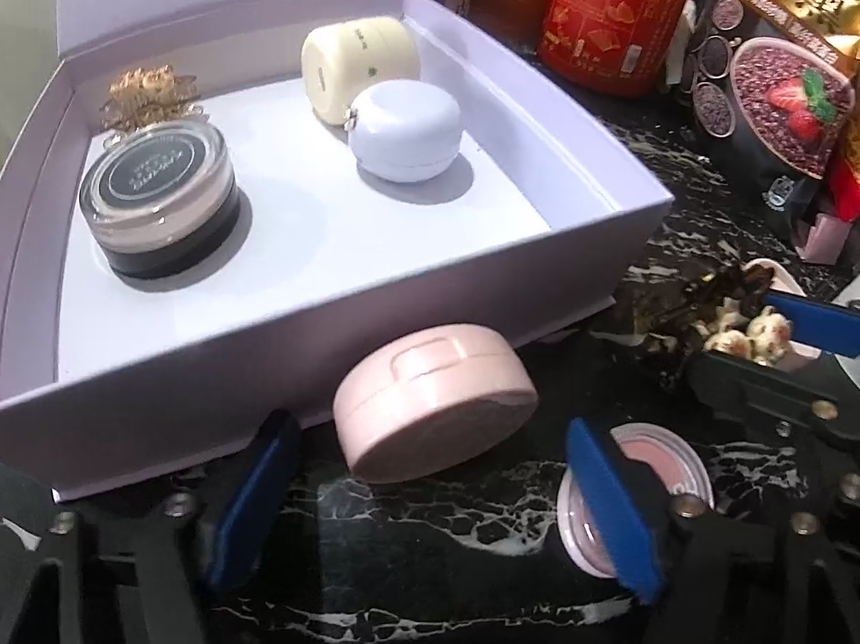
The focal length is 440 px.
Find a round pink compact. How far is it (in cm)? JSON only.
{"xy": [432, 400], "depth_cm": 8.6}
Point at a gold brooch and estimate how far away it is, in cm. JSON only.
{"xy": [147, 94], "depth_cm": 16.5}
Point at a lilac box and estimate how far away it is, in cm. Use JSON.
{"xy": [91, 380], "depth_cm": 6.6}
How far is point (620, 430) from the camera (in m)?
0.13
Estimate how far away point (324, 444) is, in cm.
12.4
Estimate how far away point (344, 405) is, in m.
0.10
